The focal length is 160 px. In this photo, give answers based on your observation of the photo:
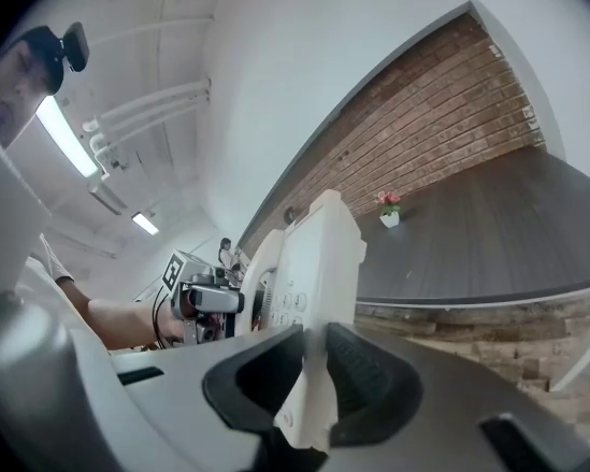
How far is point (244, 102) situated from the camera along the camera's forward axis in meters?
1.17

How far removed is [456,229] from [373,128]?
0.77 meters

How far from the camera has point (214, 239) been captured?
433.0 cm

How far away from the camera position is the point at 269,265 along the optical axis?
0.627ft

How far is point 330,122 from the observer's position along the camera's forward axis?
95.5 cm

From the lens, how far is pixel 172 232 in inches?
159.43

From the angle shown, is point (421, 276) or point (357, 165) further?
point (357, 165)

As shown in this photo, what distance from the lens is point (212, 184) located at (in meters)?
2.85

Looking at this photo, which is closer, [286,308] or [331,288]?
[331,288]

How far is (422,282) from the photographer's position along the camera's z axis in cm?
30.1

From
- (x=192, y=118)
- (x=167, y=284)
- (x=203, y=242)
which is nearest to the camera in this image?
(x=167, y=284)

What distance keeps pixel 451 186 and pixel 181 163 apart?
3589 millimetres

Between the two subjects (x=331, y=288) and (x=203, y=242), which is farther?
(x=203, y=242)

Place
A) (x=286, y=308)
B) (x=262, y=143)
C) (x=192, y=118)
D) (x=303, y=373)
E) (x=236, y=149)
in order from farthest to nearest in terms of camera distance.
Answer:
(x=192, y=118)
(x=236, y=149)
(x=262, y=143)
(x=286, y=308)
(x=303, y=373)

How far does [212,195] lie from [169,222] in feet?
6.16

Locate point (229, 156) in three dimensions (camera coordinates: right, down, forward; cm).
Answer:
(-81.5, -97.3, 185.9)

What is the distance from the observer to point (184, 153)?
2.39 m

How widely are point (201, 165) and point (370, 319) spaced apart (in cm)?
346.7

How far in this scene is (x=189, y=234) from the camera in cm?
419.9

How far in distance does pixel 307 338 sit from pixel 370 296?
0.37 m

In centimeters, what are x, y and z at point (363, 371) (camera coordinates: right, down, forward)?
(3.2, 6.6, 6.0)

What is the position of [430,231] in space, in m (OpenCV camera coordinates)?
(0.439, -0.020, 0.424)

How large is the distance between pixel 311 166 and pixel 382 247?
0.98 metres
